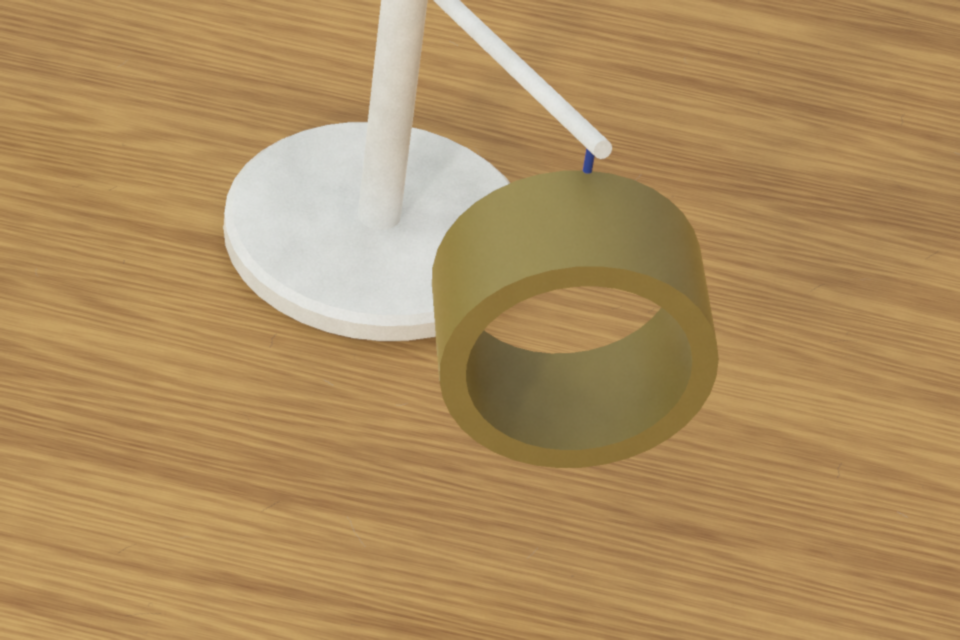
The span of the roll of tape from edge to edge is 91 millimetres.
